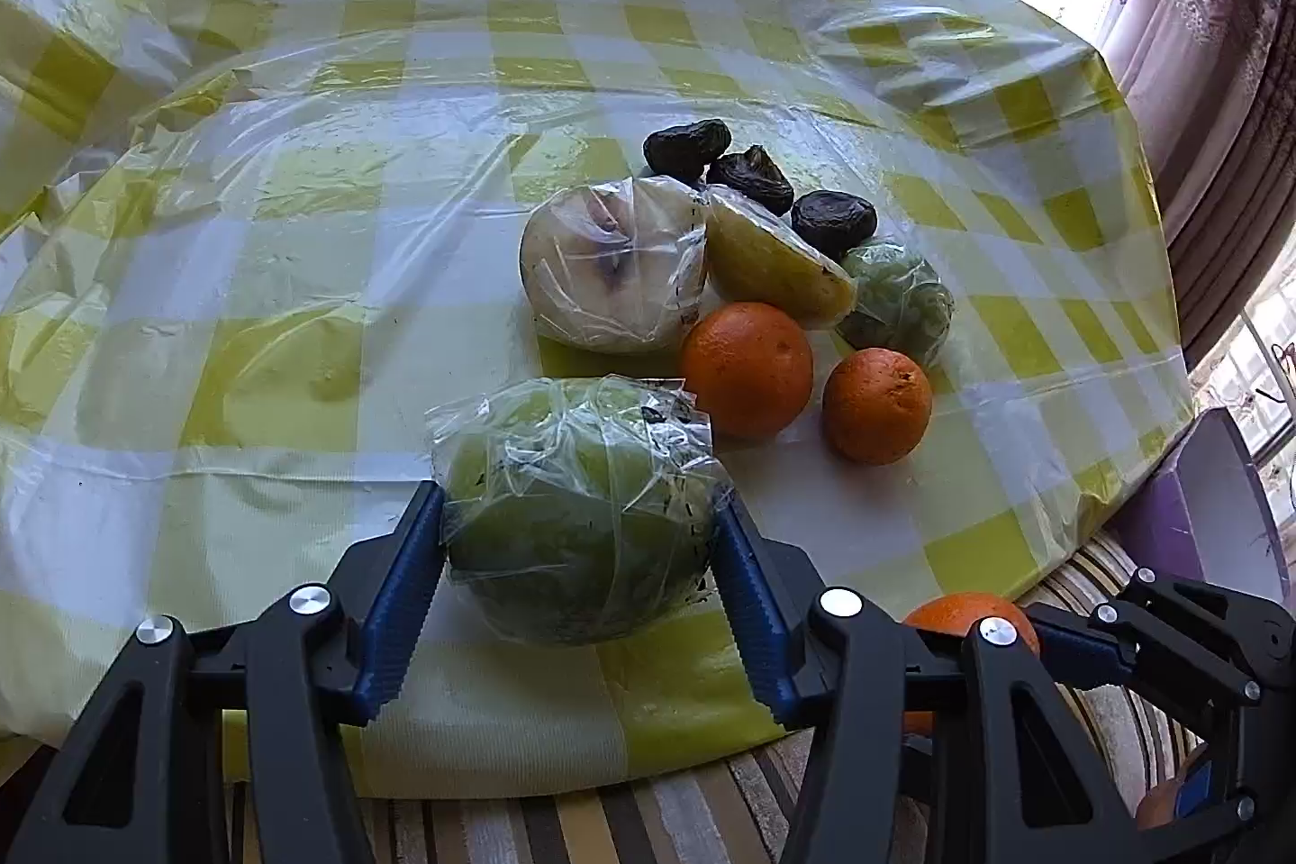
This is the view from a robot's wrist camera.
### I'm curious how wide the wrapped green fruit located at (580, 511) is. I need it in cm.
5.7 centimeters

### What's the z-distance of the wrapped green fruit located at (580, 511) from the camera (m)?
0.094 meters

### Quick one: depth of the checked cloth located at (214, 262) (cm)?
18.2 centimeters

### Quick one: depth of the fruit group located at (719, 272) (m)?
0.166 meters

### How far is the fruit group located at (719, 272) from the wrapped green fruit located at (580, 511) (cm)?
10.0 centimeters

